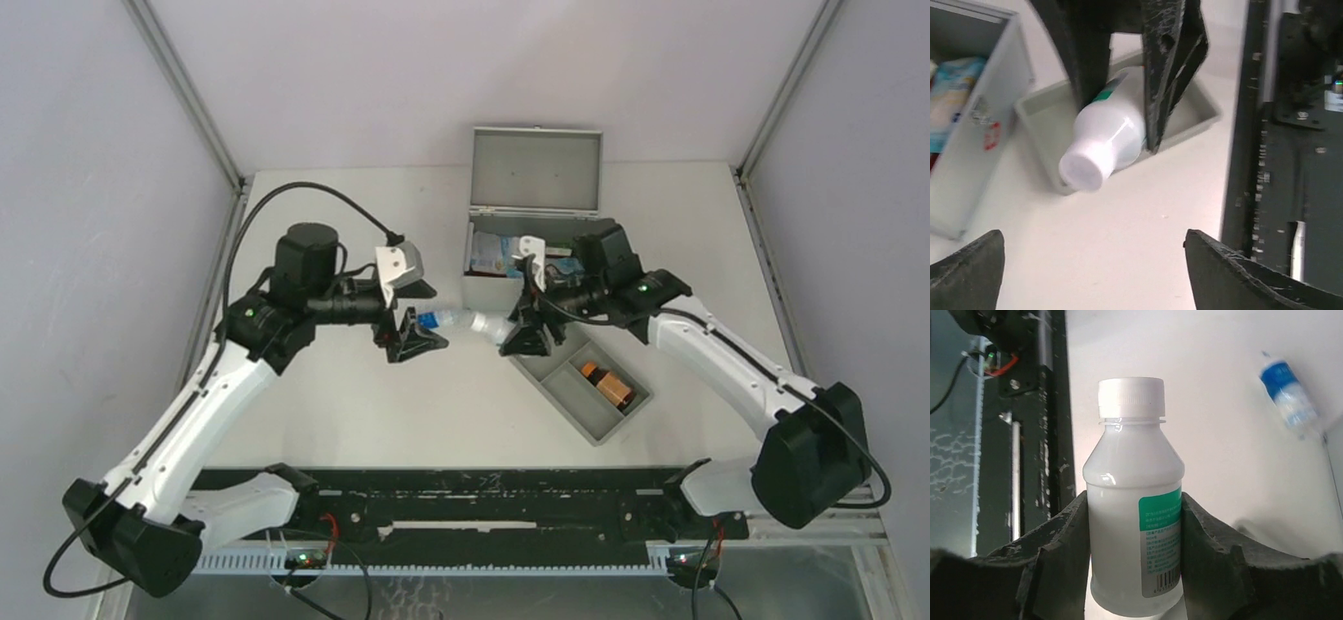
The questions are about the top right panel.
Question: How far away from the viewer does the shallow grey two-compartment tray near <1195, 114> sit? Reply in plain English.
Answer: The depth at the shallow grey two-compartment tray near <1195, 114> is 18.9 inches.

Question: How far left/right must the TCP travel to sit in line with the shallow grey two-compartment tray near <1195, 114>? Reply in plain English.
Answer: The sideways correction needed to align the end effector with the shallow grey two-compartment tray near <1195, 114> is 5.3 inches right.

